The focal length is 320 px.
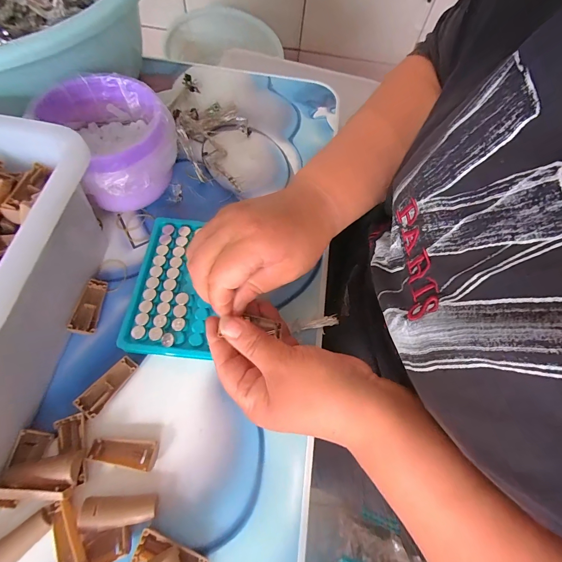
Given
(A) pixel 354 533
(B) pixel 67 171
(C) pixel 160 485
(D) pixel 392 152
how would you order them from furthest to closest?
(A) pixel 354 533 → (D) pixel 392 152 → (C) pixel 160 485 → (B) pixel 67 171

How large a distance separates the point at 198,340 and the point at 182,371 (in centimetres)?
3.0

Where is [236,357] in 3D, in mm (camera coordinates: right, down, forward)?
(-34, 57, 242)

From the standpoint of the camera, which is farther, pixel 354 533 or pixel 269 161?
pixel 354 533

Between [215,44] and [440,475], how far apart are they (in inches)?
48.20

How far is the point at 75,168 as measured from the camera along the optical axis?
21.6cm

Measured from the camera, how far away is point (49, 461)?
0.761ft

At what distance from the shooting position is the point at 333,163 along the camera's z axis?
0.910 feet

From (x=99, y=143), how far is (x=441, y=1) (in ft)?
3.838

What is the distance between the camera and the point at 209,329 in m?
0.253

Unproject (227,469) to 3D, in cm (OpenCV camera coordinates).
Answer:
(-4.2, 14.6, 25.1)

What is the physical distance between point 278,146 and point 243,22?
0.895 meters

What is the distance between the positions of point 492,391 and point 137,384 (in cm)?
25.3

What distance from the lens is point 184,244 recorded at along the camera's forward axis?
310 mm

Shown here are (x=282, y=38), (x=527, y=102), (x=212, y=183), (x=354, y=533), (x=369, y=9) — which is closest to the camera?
(x=527, y=102)

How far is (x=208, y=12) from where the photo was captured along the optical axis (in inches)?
37.06

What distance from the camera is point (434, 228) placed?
0.650 feet

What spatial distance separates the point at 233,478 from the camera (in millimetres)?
248

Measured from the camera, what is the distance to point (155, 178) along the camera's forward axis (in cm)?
30.8

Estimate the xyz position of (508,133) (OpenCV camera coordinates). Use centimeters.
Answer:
(12.3, -8.0, 17.4)

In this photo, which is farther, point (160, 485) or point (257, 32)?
point (257, 32)

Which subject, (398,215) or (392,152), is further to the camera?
(392,152)

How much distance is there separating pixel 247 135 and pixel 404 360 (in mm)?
327
